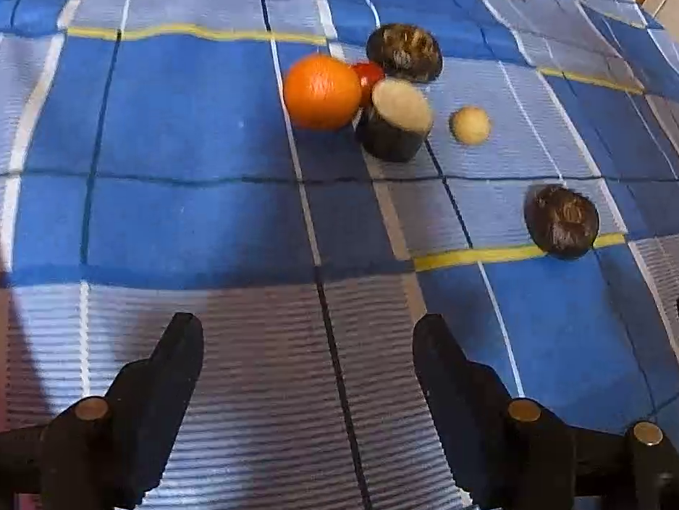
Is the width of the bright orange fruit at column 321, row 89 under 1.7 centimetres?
no
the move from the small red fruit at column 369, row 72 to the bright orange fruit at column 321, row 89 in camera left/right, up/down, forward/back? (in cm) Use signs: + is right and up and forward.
(-2.6, -1.6, -2.5)
